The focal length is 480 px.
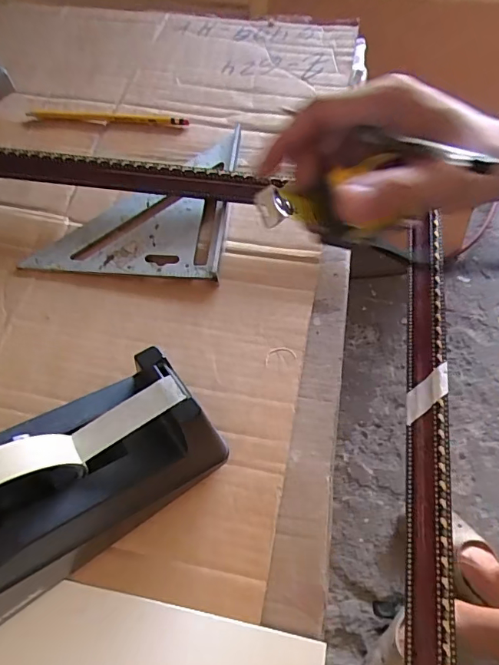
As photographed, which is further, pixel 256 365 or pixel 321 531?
pixel 256 365

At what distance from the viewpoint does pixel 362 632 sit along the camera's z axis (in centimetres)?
95.8

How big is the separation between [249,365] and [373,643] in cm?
85.2

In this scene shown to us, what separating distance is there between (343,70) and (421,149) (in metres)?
0.389

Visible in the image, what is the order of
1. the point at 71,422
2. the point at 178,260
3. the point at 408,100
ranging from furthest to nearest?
the point at 178,260
the point at 71,422
the point at 408,100

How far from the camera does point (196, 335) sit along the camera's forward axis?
0.399m

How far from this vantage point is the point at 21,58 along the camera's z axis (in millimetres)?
583

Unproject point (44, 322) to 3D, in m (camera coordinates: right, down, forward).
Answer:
(-0.176, -0.009, 0.411)

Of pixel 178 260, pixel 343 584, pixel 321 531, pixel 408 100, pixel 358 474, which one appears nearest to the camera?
pixel 408 100

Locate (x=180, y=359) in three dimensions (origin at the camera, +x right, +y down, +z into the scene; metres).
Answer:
(-0.057, 0.022, 0.390)

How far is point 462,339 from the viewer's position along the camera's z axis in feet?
4.080

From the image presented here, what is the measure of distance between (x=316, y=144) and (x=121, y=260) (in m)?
0.226

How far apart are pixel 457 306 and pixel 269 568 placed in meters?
1.124

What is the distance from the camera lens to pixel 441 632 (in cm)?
27.4

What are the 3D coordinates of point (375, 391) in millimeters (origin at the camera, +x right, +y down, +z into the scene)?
(310, 145, 1184)

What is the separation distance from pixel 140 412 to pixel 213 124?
14.87 inches

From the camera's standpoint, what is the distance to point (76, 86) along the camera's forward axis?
0.559 meters

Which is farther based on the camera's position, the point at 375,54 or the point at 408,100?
the point at 375,54

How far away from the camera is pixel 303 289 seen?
1.377ft

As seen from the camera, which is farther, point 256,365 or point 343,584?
point 343,584

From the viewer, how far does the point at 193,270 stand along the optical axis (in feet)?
1.382

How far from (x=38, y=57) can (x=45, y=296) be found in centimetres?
36.3

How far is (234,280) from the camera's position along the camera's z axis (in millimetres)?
429
